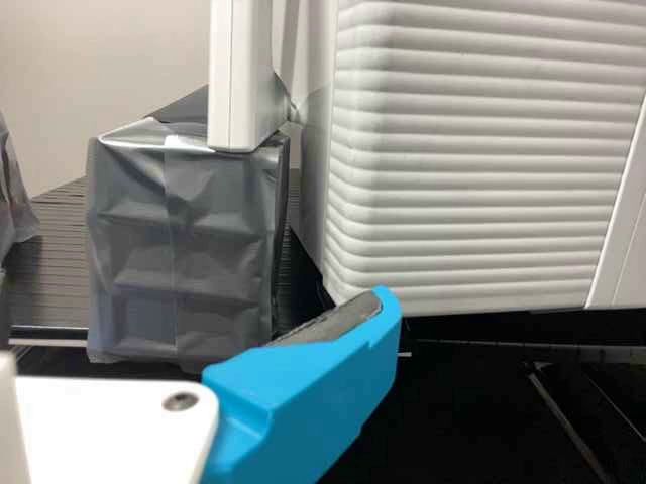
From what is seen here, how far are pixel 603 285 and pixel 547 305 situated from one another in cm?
2.8

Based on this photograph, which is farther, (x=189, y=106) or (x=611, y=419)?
(x=611, y=419)

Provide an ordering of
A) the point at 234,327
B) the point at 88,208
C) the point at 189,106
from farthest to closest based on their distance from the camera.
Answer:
the point at 189,106, the point at 234,327, the point at 88,208

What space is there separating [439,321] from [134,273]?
0.597 feet

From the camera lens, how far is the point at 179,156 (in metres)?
0.195

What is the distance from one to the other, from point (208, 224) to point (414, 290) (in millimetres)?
100

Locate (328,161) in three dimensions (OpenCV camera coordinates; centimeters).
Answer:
(0.3, -3.9, 21.1)

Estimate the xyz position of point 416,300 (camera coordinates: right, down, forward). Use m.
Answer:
(0.043, 0.027, 0.202)

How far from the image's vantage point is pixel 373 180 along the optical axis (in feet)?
0.597

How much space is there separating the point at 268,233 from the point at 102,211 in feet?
0.252

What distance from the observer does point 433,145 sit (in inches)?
7.05

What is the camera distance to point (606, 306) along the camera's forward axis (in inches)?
8.72

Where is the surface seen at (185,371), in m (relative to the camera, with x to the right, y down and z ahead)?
(-0.076, 0.071, 0.244)

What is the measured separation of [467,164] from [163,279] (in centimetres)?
15.2

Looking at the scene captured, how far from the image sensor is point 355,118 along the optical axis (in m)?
0.178

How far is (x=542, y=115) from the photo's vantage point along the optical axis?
7.06 inches

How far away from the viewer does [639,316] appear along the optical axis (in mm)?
301

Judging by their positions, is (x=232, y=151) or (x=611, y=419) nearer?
(x=232, y=151)

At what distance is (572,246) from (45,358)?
0.973ft

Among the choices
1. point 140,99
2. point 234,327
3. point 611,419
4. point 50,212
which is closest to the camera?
point 234,327

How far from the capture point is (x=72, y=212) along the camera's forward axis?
0.463 meters

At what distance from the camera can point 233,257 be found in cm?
21.3

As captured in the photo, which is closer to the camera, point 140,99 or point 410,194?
point 410,194
